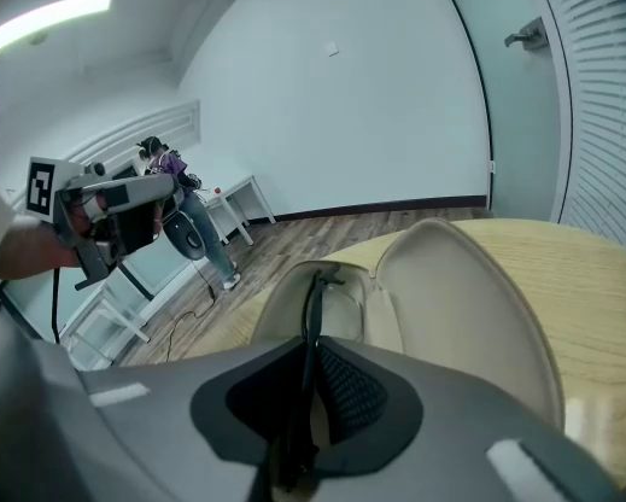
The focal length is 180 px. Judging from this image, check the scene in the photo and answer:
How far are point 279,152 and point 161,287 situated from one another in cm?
237.5

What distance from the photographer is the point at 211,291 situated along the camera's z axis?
1.71 m

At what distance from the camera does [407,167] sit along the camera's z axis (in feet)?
4.10

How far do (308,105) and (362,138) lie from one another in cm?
53.6

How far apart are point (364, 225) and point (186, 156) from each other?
2580 mm

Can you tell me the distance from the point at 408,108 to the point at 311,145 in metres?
0.87

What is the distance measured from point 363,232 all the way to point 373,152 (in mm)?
655

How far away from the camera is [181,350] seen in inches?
46.24

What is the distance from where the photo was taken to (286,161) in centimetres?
177.2

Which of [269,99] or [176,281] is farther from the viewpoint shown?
[176,281]

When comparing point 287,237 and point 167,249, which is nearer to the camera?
point 287,237

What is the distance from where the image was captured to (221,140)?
198.5 cm

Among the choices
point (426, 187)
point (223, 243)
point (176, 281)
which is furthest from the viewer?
point (223, 243)

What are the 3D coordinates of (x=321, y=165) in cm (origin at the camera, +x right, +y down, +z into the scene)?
(8.0, -80.7, 162.5)

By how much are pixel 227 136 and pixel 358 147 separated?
1.64m

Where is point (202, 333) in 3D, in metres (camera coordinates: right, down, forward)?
(-0.887, 0.665, 1.254)

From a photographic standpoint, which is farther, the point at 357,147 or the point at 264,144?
the point at 264,144

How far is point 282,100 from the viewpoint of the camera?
4.333 ft

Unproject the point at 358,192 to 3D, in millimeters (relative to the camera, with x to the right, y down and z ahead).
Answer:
(429, -548, 1628)

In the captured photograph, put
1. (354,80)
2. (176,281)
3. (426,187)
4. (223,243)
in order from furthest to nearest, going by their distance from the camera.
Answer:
(223,243)
(176,281)
(426,187)
(354,80)

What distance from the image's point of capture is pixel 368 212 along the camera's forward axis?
169.3 centimetres

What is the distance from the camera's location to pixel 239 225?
207.8 cm

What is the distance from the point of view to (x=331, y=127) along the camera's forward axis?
4.332 feet
